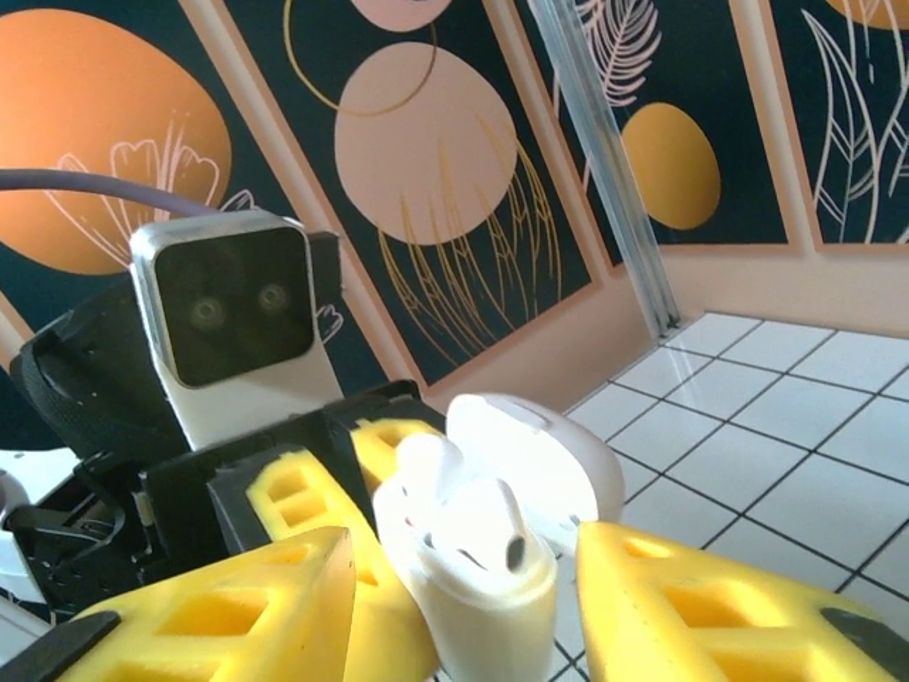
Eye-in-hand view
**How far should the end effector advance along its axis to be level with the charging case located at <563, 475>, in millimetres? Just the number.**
6

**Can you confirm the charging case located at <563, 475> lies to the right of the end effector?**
Yes.

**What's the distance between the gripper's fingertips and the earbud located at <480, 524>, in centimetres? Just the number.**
0.7

